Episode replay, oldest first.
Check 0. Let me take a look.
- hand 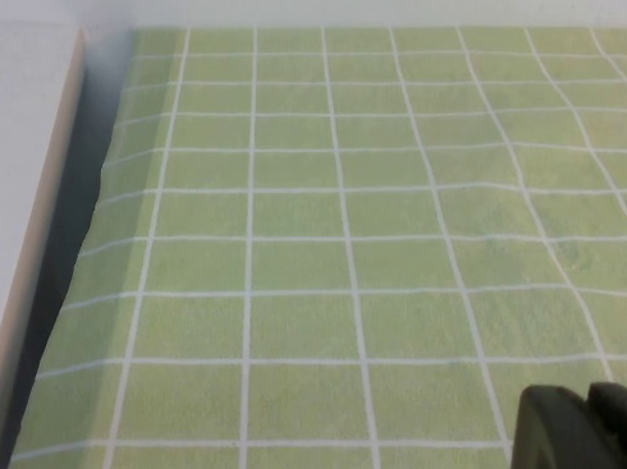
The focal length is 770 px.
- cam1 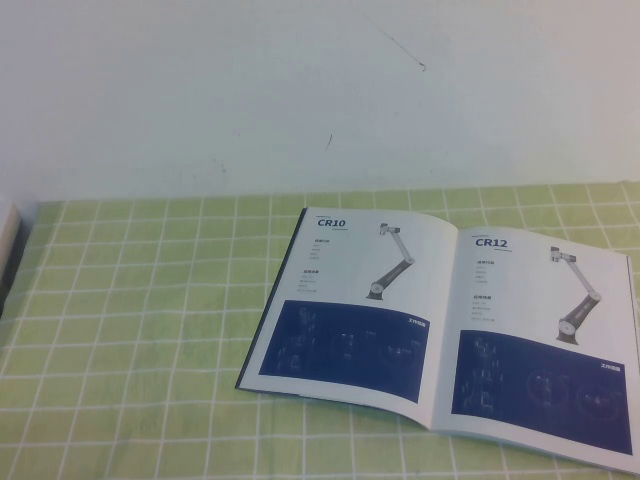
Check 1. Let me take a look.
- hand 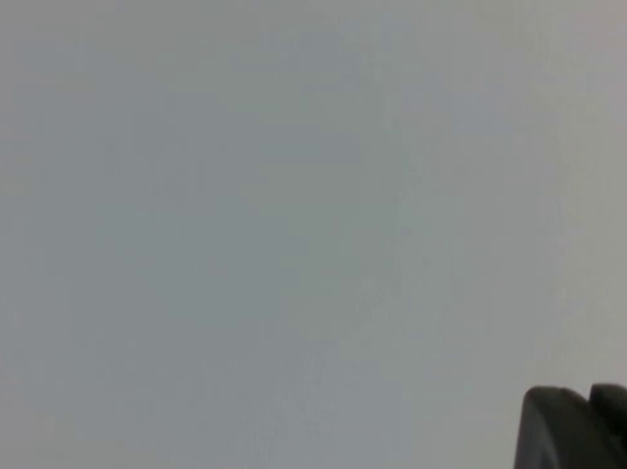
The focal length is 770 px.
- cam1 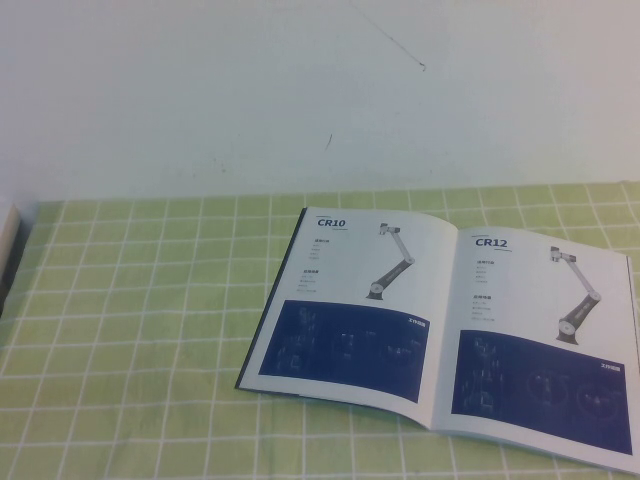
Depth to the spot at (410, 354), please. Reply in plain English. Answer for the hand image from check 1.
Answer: About 15 in from the camera.
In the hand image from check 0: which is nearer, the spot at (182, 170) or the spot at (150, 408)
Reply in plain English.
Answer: The spot at (150, 408), I think.
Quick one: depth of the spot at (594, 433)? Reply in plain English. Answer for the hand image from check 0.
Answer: It's about 4 in away.
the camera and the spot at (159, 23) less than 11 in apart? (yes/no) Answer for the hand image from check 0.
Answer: no
